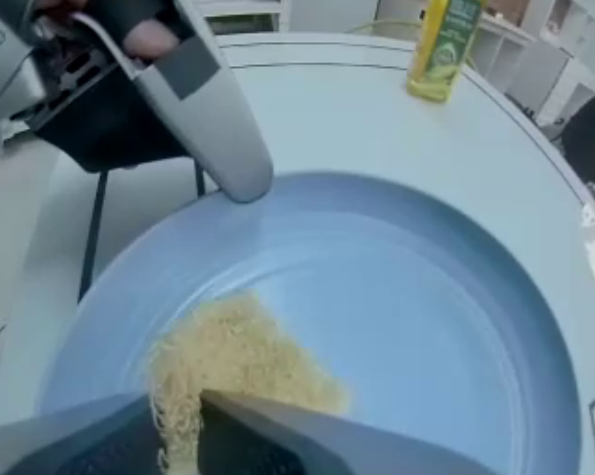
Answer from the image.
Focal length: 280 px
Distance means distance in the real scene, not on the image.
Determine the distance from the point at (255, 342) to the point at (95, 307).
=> 0.076 m
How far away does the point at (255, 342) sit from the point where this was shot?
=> 0.124 m
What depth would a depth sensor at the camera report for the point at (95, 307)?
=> 0.097 m
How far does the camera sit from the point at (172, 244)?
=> 0.123 m
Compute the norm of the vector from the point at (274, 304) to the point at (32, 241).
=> 0.169 m
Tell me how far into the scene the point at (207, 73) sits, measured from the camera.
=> 0.090 m
